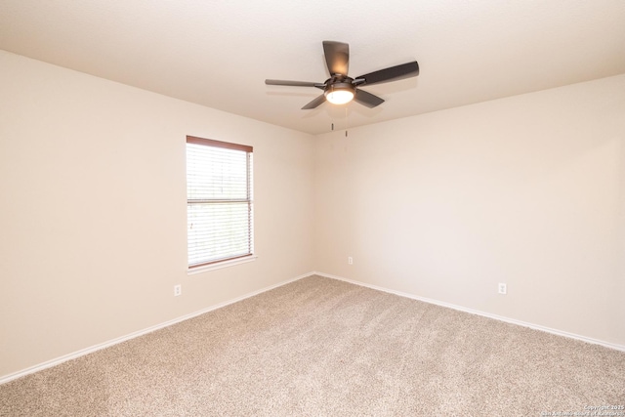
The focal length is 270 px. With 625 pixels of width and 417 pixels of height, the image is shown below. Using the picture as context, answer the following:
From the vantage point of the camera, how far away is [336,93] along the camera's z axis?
1.99 m

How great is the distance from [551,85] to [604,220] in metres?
1.37

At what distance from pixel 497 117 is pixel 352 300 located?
9.15 feet

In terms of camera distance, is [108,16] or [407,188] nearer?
[108,16]

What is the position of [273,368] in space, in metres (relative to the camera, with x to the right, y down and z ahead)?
(-0.31, 1.30, 2.23)

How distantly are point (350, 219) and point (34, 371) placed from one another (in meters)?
3.78

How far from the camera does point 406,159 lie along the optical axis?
3.78 metres

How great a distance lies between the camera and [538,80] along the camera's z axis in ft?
8.41

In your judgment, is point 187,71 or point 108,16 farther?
point 187,71

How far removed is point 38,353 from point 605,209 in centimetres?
507

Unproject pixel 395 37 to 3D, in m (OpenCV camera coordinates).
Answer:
(0.56, -1.17, 1.87)

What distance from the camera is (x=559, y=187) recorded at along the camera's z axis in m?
2.75

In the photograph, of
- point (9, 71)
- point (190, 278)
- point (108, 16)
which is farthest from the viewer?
point (190, 278)

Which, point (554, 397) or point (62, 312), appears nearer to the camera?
point (554, 397)

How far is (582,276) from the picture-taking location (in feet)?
8.74

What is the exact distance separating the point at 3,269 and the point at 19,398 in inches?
36.4

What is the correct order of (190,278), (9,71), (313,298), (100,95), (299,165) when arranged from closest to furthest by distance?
(9,71), (100,95), (190,278), (313,298), (299,165)

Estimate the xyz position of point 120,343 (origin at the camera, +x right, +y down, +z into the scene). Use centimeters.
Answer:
(-182, 128, 261)

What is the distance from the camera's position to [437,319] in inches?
122

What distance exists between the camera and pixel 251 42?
1938 millimetres

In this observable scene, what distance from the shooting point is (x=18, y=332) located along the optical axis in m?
2.12

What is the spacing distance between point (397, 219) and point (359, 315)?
4.78ft

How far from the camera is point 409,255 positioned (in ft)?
12.5
